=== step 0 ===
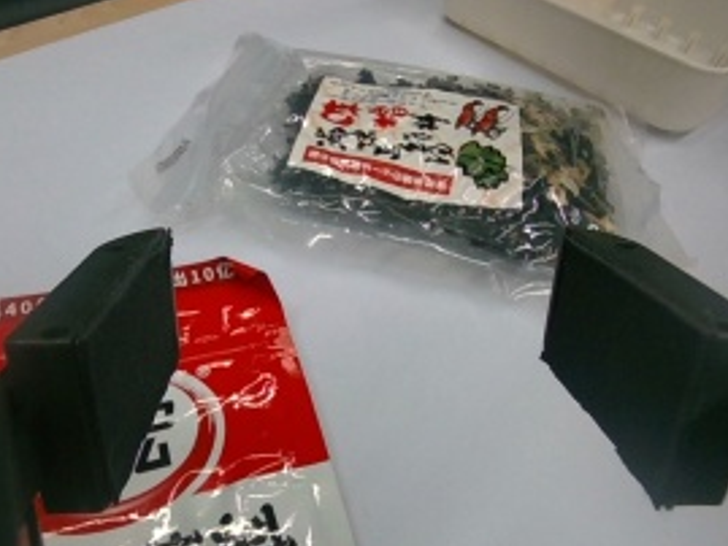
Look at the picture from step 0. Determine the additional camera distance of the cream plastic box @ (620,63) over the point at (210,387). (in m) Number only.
0.16
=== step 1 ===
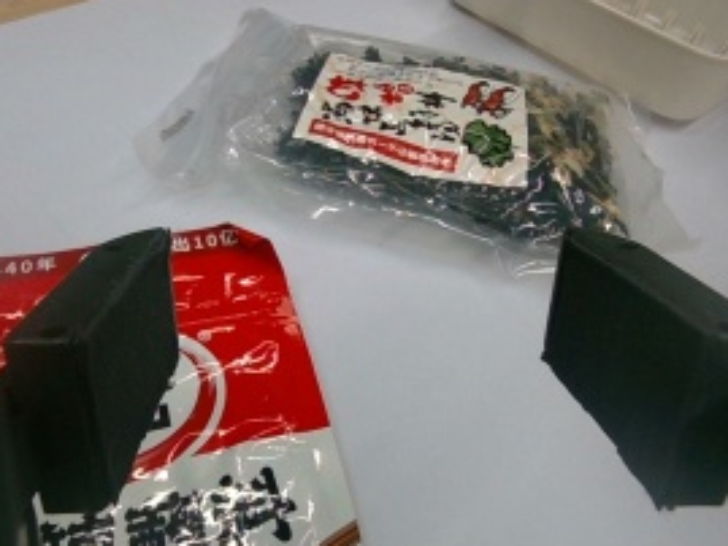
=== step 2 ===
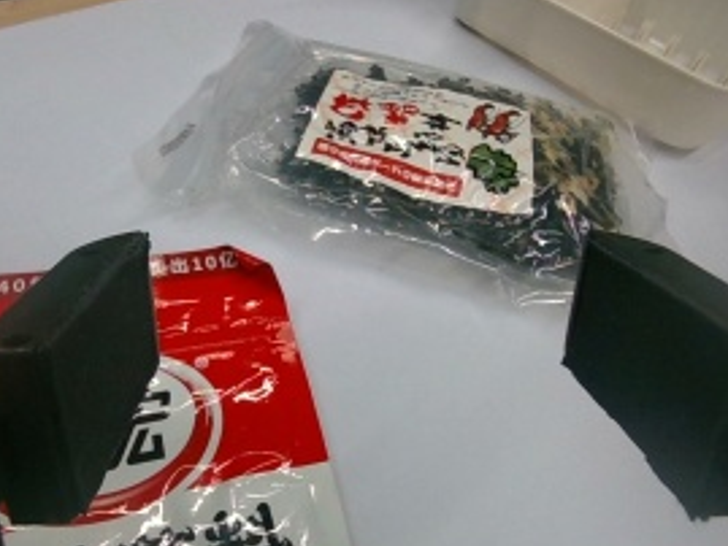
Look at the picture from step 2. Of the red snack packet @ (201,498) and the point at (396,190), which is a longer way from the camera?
point at (396,190)
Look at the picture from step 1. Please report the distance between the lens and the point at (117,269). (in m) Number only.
0.09
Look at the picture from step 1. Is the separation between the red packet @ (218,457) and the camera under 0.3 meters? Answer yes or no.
yes
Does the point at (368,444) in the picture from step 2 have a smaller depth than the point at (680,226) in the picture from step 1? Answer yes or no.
yes
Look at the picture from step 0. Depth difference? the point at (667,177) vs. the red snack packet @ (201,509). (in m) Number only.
0.18
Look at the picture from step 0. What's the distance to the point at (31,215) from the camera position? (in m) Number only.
0.29
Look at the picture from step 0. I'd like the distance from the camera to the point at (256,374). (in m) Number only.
0.23
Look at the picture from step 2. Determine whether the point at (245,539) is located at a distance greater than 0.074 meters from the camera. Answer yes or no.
yes
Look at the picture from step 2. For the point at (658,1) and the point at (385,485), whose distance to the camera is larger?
point at (658,1)
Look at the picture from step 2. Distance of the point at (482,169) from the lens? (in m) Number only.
0.31
